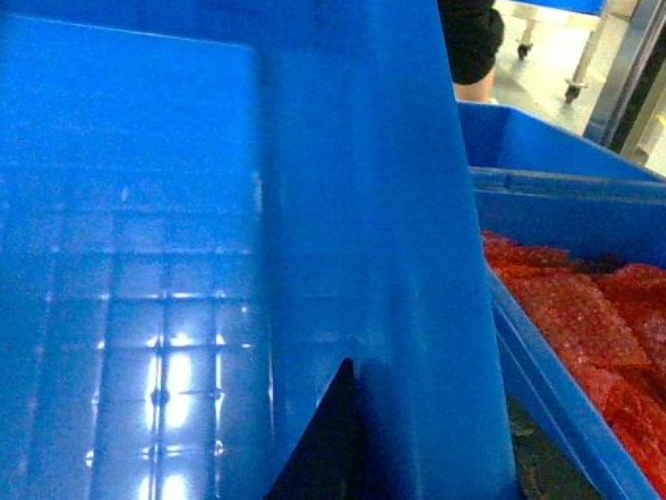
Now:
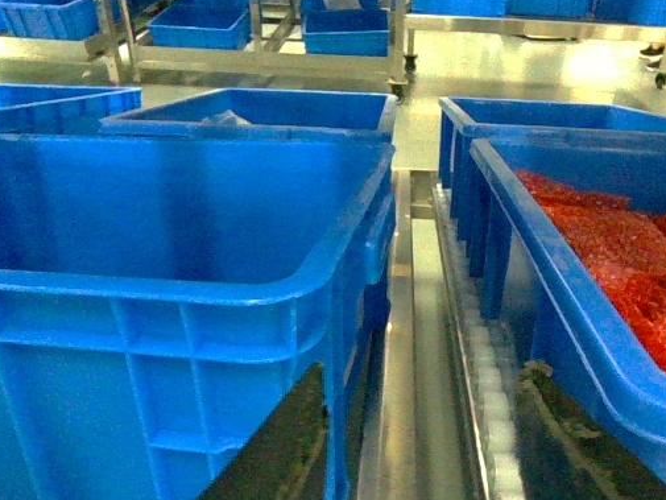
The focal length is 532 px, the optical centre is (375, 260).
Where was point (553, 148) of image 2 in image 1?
[494, 194]
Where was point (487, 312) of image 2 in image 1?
hidden
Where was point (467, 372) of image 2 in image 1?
hidden
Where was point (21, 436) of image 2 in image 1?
out of view
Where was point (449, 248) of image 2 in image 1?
hidden
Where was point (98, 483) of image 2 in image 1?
out of view
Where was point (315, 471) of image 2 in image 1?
on the gripper
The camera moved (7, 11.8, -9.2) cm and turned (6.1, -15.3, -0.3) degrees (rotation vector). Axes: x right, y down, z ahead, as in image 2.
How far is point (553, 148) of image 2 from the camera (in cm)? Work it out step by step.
In image 1: (494, 194)
Lens distortion: small
Corrected for the turn = (494, 194) rotated by (-6.1, 15.3, 0.3) degrees = (655, 249)
Shift in x = 655 - 553 = 102 px
Pixels from centre = 655 - 375 = 280 px
Depth = (focal length * move right - pixels from centre * move ahead) / shift = (532 * 7 - 280 * (-9.2)) / 102 = (3724 - (-2576)) / 102 = 6300 / 102 = 61.8 cm
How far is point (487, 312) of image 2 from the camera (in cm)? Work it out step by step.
In image 1: hidden, so can't triangulate
Depth ≈ 55.6 cm
